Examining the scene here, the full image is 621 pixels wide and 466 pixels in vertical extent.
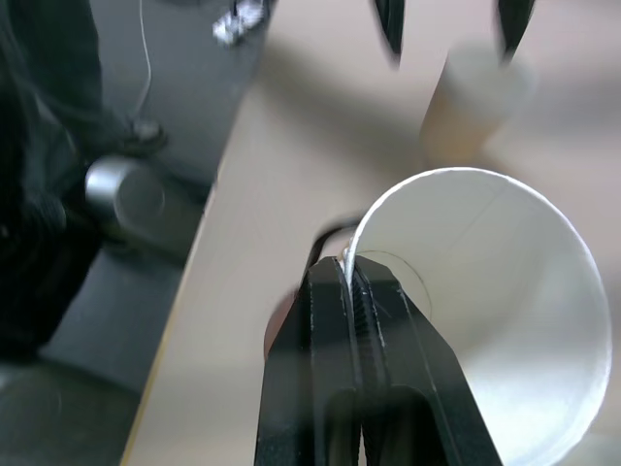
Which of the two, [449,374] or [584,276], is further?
[584,276]

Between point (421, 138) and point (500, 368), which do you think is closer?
point (500, 368)

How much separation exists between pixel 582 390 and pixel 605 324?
0.055 ft

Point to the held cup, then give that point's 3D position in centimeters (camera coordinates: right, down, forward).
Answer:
[485,331], at (5.9, 3.2, 12.4)

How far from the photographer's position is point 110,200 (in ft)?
1.263

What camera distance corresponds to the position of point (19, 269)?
1.095 ft

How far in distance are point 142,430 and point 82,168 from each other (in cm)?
28.4

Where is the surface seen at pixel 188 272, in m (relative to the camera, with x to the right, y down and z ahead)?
(-0.089, 0.030, 0.291)

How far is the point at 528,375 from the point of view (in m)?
0.104

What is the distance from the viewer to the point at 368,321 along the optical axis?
0.216 ft

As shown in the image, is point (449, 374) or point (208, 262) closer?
point (449, 374)

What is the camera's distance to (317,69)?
1.276 feet

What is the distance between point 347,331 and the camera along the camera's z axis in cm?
6.5

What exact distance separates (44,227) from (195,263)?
0.172m

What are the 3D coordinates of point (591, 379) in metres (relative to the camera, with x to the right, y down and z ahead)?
(0.067, 0.034, 0.089)

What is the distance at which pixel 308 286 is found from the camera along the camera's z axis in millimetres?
75

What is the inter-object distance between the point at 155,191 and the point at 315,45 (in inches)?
9.34

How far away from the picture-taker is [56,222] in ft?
1.191
